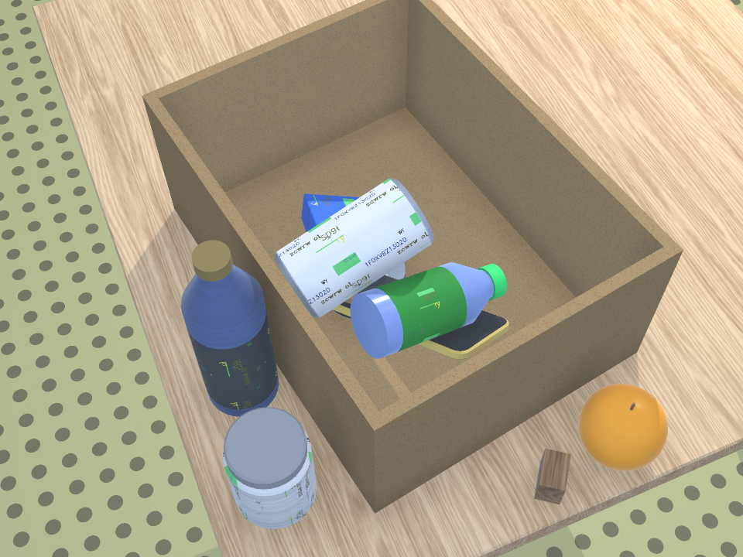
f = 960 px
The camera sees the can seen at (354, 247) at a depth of 77.6 centimetres.
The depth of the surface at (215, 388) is 85.7 centimetres.
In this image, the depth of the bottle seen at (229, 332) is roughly 77.1 centimetres.
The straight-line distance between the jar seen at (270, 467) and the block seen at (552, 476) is 24.6 centimetres.
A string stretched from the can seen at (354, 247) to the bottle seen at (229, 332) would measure 12.1 centimetres.
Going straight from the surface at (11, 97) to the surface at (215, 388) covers 156.3 centimetres.
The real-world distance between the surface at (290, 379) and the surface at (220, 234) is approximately 15.0 centimetres.
